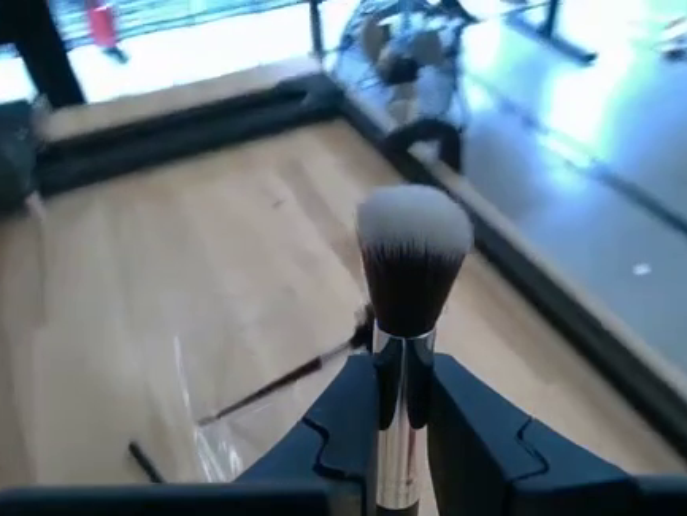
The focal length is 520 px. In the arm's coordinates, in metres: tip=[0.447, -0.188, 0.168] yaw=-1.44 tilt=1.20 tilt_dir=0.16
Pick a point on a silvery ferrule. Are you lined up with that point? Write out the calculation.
Silvery ferrule: pixel (394, 373)
Where the gripper would land if it went straight down: (406, 374)
Offset right in the image ≈ -0.002 m
Offset up in the image ≈ -0.009 m
Image right, in the arm's axes = (cos(yaw), sin(yaw)) = (cos(-1.44), sin(-1.44)) = (0.130, -0.991)
Image up, in the arm's axes = (-sin(yaw), cos(yaw)) = (0.991, 0.130)
Move = offset right × image right + offset up × image up = -0.002 × (0.130, -0.991) + (-0.009) × (0.991, 0.130) = (-0.009, 0.001) m
New position = tip + move = (0.447, -0.188) + (-0.009, 0.001) = (0.438, -0.187) m
Distance to move = √((-0.009)² + 0.001²) = 0.009 m
Lined up (within 0.02 m)? 0.009 < 0.02, so yes
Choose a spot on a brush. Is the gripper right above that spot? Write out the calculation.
Brush: pixel (286, 381)
Where the gripper would land if it went straight down: (406, 374)
Offset right in the image ≈ -0.067 m
Offset up in the image ≈ 0.131 m
Image right, in the arm's axes = (cos(yaw), sin(yaw)) = (cos(-1.44), sin(-1.44)) = (0.130, -0.991)
Image up, in the arm's axes = (-sin(yaw), cos(yaw)) = (0.991, 0.130)
Move = offset right × image right + offset up × image up = -0.067 × (0.130, -0.991) + 0.131 × (0.991, 0.130) = (0.121, 0.083) m
New position = tip + move = (0.447, -0.188) + (0.121, 0.083) = (0.568, -0.105) m
Distance to move = √(0.121² + 0.083²) = 0.147 m
Lined up (within 0.02 m)? 0.147 ≥ 0.02, so no
